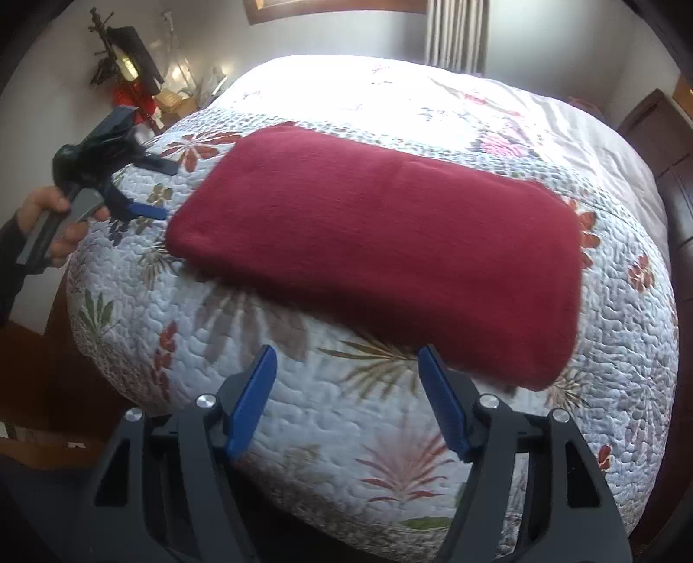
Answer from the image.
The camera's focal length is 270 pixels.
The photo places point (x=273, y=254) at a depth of 0.25 meters.
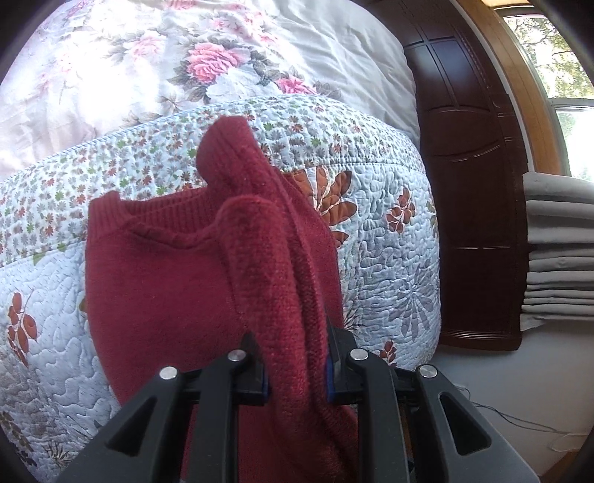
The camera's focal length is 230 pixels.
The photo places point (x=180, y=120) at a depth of 0.25 meters.
